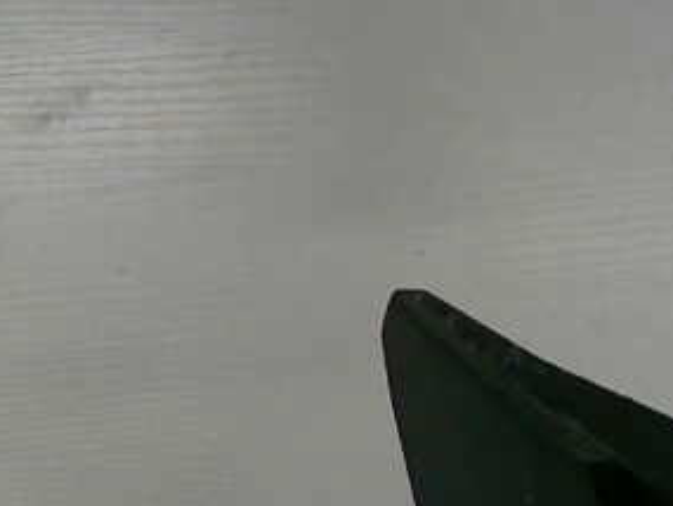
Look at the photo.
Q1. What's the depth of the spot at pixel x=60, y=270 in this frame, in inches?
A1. about 12.1 in

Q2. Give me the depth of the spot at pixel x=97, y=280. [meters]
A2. about 0.308 m

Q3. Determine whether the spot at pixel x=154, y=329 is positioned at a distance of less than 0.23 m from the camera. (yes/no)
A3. no

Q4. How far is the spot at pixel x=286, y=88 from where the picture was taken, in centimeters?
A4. about 32.1 cm

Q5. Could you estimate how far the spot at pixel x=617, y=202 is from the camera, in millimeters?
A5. about 332 mm

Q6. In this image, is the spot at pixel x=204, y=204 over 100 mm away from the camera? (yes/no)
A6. yes

